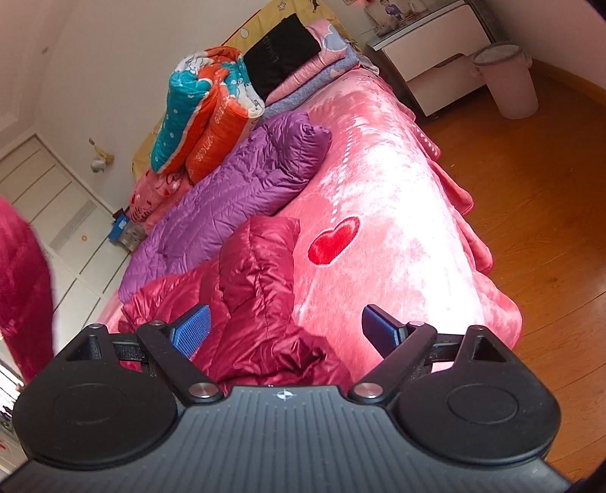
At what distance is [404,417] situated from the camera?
47 millimetres

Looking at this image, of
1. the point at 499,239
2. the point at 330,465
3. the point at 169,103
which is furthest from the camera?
the point at 169,103

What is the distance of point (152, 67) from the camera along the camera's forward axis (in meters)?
1.461

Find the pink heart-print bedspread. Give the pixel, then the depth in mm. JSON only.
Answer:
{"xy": [398, 212], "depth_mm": 261}

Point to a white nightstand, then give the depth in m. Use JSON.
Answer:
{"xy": [436, 57], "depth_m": 0.873}

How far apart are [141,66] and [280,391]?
2.150 meters

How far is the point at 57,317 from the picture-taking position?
67.15 inches

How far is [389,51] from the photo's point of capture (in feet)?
2.989

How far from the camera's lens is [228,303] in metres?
0.254

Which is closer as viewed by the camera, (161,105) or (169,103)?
(169,103)

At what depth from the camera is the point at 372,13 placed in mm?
1059

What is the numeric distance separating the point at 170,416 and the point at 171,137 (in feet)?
4.459

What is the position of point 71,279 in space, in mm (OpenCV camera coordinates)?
(-1963, 303, 1931)

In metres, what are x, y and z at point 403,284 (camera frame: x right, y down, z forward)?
(0.082, 0.029, 0.195)

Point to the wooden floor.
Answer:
(542, 197)

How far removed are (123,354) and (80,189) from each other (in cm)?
309.6

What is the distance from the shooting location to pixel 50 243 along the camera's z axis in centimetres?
185.9

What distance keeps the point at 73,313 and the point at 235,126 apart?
82.56 inches

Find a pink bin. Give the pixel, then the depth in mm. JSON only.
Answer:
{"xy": [508, 82], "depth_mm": 650}

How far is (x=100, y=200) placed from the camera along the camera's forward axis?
2.392 metres

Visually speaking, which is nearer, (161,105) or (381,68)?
(381,68)
